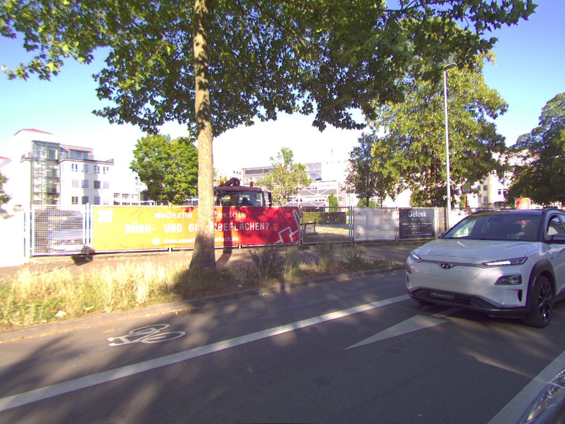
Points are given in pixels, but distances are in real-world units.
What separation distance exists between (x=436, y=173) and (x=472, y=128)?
3.38m

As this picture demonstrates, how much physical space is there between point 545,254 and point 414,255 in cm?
168

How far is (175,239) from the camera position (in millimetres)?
12304

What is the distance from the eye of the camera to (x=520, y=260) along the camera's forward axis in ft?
14.6

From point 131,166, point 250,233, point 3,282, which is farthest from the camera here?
point 131,166

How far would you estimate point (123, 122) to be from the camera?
1014 centimetres

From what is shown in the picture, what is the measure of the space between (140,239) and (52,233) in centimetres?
251

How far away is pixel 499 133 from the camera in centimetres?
1966

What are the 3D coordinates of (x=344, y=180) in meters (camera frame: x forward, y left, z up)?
(32.34, -5.66, 2.82)

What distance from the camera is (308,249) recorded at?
1348 cm

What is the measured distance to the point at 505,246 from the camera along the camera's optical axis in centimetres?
474

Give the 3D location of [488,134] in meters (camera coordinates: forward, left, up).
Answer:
(19.85, -11.59, 4.22)

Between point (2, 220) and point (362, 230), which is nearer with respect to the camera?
point (2, 220)

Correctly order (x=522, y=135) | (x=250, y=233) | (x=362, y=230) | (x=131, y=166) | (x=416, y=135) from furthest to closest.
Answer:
(x=522, y=135)
(x=131, y=166)
(x=416, y=135)
(x=362, y=230)
(x=250, y=233)

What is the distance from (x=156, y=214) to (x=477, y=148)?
1688 centimetres

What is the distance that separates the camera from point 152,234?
1198 cm

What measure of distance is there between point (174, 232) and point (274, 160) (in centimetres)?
2581

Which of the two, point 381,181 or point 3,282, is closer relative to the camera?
point 3,282

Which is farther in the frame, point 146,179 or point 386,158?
point 146,179

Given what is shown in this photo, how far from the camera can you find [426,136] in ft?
64.3

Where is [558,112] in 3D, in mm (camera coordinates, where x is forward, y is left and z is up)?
(40305, -31494, 10980)

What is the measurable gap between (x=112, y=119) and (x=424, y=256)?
898 cm

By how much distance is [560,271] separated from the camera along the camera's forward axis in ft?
16.2
